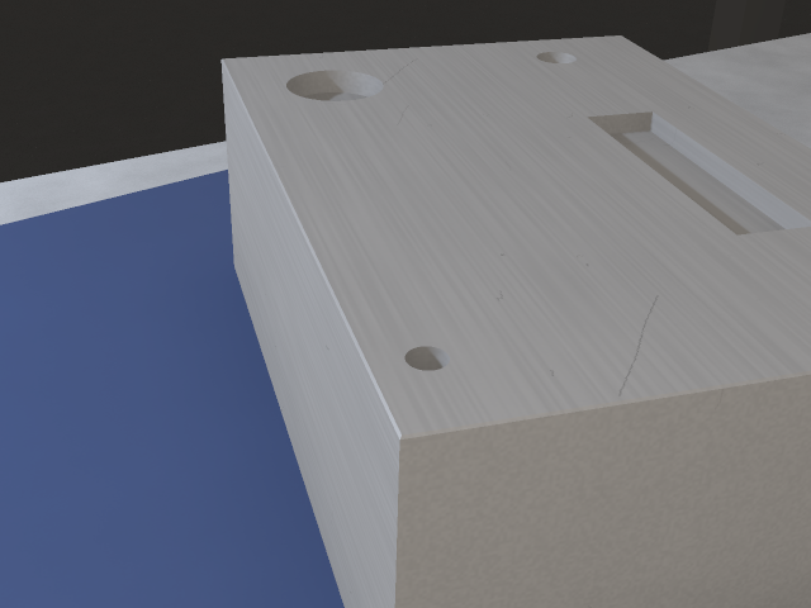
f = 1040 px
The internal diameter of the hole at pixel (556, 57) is 14 mm.
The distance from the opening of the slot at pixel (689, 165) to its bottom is 6 mm.
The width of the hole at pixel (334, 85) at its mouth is 31 mm.
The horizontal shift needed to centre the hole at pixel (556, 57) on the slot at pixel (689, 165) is 100 mm.
